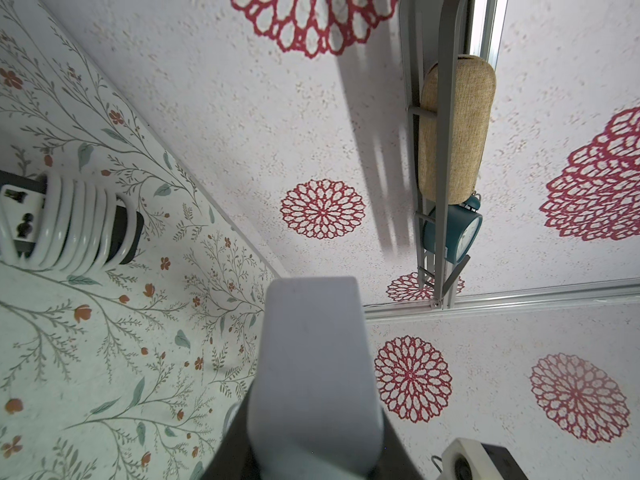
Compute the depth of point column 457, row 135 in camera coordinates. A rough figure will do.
25cm
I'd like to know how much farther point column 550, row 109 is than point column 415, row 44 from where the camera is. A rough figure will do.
13cm
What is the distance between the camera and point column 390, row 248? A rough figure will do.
62cm
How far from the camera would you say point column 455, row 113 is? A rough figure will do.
23cm
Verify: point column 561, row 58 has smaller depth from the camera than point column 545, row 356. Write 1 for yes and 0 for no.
1
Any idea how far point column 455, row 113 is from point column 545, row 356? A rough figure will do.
75cm
